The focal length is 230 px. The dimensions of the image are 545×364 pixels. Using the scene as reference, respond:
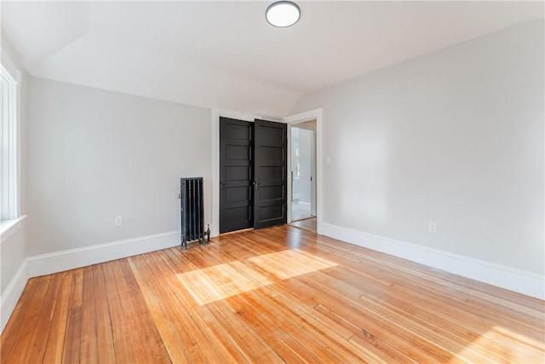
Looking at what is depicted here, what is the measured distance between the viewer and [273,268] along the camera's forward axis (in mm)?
2686

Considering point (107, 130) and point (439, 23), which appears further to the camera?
point (107, 130)

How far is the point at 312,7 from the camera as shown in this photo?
6.40 ft

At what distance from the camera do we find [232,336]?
1.60m

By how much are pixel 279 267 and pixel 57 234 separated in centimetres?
249

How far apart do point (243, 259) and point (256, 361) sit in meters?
1.57

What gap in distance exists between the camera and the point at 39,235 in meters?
2.50

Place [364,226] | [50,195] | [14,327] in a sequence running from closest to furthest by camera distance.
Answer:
[14,327]
[50,195]
[364,226]

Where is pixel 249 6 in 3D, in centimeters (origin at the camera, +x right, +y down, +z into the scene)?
(-19, -144, 193)

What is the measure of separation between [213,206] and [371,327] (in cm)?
284

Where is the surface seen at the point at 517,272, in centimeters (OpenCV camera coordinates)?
(227, 84, 218)

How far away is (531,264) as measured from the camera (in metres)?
2.11

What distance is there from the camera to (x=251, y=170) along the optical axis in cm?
436

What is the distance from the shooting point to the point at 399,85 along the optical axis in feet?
9.77

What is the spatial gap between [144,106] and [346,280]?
10.7ft

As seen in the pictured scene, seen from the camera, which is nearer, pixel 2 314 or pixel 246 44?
pixel 2 314

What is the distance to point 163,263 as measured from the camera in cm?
283

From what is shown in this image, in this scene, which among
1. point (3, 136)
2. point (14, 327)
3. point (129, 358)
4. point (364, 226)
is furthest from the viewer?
point (364, 226)

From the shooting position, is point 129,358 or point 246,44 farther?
point 246,44

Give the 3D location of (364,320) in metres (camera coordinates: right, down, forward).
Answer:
(0.69, 1.04, 1.77)

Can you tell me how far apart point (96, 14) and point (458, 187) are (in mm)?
3835

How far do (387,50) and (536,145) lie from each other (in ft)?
5.45

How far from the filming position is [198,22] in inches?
83.7
